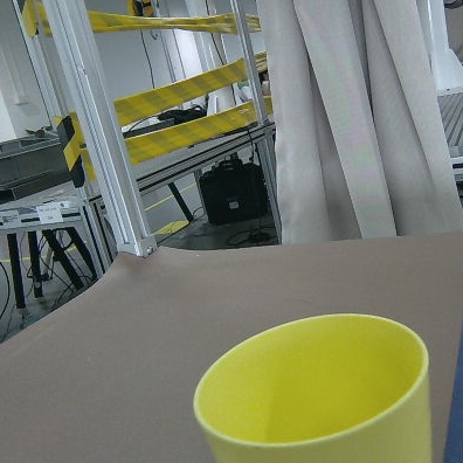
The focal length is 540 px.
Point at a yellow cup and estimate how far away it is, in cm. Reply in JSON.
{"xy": [315, 405], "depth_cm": 21.9}
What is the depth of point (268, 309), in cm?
45.1
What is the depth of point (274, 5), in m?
1.09
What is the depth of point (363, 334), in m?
0.21
